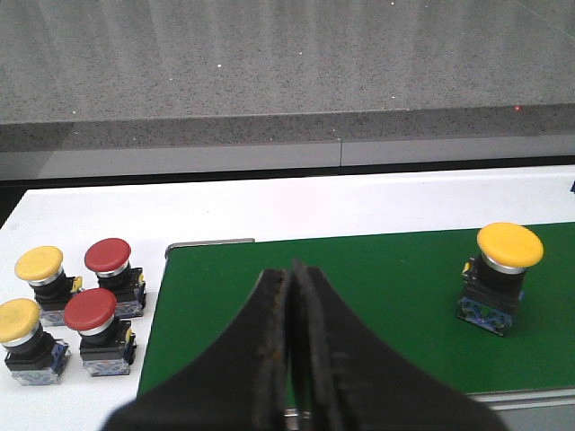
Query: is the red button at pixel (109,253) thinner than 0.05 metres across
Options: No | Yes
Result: Yes
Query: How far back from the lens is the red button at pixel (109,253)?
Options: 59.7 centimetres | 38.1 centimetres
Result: 38.1 centimetres
